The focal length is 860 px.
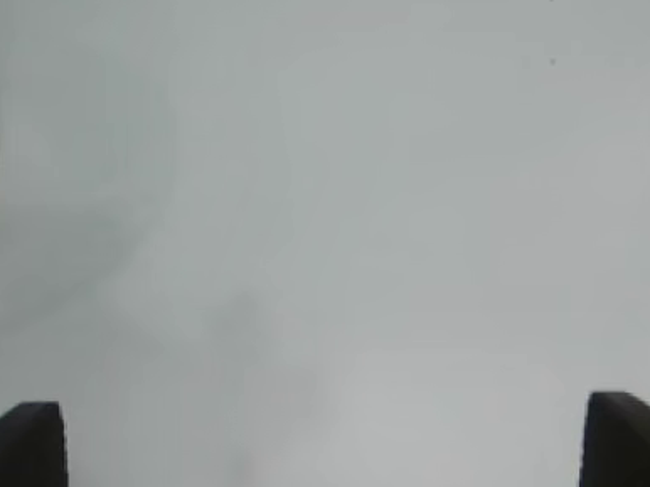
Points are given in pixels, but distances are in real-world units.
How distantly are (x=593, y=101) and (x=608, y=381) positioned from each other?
6.96 inches

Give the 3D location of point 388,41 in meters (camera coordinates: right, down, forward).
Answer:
(0.038, -0.121, 0.519)

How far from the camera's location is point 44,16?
54.8 cm

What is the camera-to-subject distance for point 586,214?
428 mm

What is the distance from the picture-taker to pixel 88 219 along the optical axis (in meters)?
0.437

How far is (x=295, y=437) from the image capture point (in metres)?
0.356

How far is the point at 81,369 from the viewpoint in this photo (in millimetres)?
379

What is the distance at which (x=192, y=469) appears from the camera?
348 millimetres

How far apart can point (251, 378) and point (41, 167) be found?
17.9cm

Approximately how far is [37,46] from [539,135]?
0.998ft

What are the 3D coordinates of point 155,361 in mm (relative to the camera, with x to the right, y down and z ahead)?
(-75, 52, 381)

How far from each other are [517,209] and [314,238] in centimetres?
10.2

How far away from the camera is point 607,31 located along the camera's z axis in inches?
20.35

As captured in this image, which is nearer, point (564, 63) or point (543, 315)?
point (543, 315)

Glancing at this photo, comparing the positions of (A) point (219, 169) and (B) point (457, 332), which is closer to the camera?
(B) point (457, 332)

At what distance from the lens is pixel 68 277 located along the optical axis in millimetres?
413

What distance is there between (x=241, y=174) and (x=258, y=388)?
129 millimetres

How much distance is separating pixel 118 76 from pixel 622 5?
1.006 feet

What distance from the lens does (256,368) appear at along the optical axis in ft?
1.239

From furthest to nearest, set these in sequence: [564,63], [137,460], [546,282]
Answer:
[564,63] → [546,282] → [137,460]

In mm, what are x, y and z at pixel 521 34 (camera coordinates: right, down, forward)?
(117, -125, 519)

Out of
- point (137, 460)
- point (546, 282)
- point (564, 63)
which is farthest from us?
point (564, 63)
